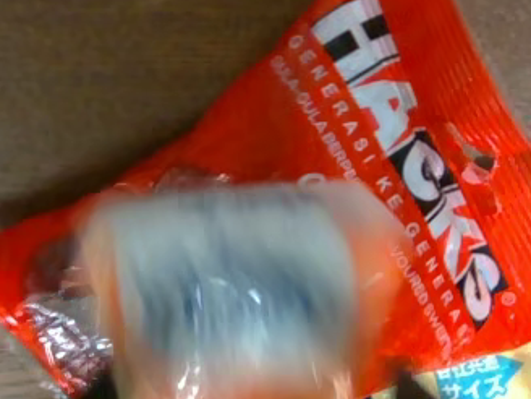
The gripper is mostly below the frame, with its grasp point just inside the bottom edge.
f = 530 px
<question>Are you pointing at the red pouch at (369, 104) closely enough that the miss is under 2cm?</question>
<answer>no</answer>
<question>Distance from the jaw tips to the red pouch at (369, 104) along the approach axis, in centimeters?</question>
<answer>Looks like 5.2cm.</answer>
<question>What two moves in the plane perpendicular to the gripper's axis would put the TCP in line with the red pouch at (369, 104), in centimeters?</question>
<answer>Shift 2.8cm right and 3.8cm up.</answer>
